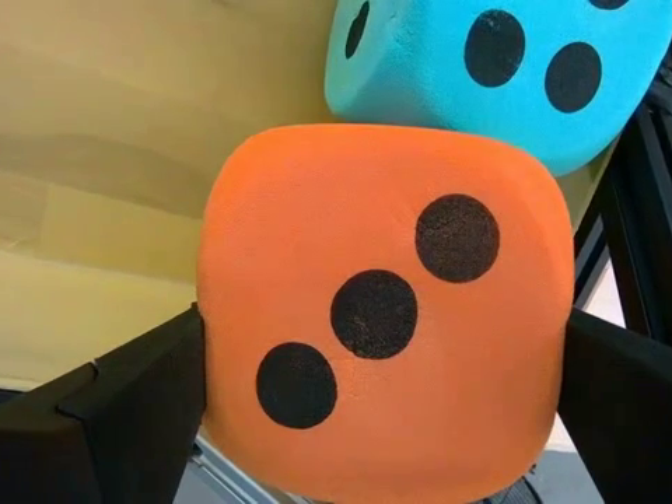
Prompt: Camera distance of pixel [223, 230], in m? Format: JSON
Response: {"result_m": 0.092}

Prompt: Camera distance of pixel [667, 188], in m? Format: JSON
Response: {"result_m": 0.133}

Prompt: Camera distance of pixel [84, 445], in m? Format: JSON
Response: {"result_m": 0.059}

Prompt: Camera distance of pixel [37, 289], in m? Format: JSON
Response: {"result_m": 0.188}

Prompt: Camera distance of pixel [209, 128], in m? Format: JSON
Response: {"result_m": 0.179}

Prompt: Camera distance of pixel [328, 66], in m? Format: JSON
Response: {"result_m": 0.164}

